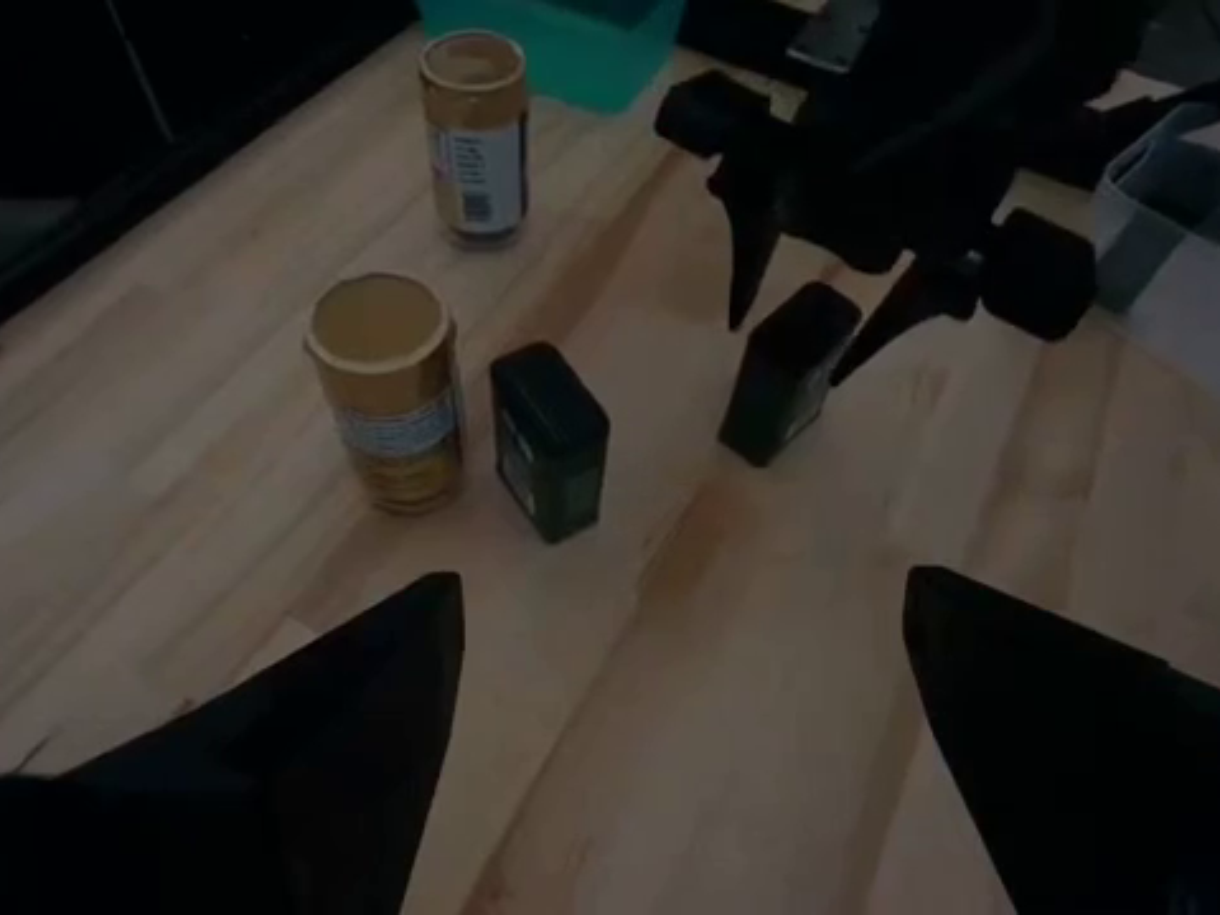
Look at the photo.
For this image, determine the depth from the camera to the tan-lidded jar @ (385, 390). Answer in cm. Depth: 33 cm.
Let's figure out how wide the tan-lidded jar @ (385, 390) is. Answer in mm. Best guess: 56 mm.
